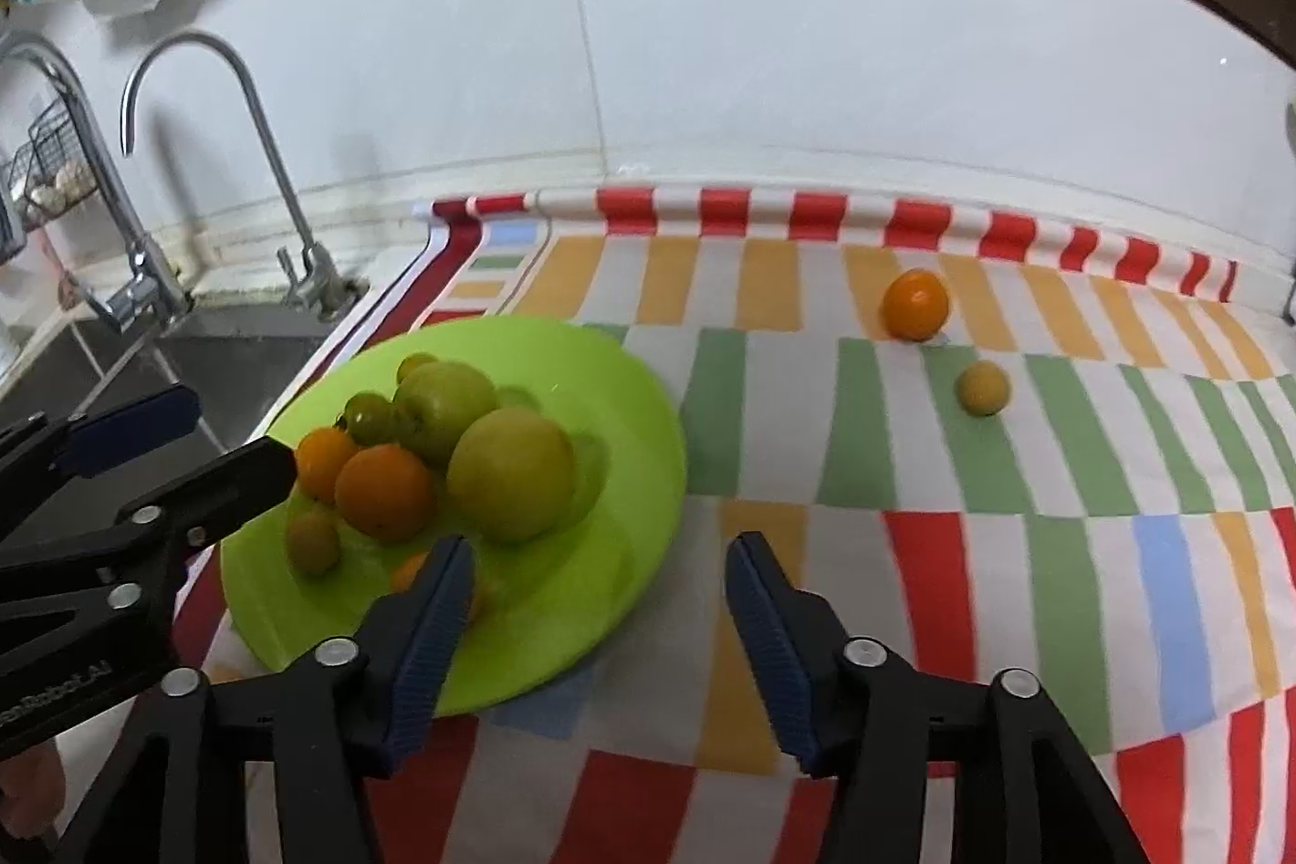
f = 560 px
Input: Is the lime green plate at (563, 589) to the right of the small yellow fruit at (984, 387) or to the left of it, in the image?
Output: left
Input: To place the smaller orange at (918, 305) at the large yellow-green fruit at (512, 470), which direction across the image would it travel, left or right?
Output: left
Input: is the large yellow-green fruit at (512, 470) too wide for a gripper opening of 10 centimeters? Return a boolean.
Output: false
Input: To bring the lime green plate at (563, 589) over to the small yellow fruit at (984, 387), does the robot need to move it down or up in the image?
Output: up
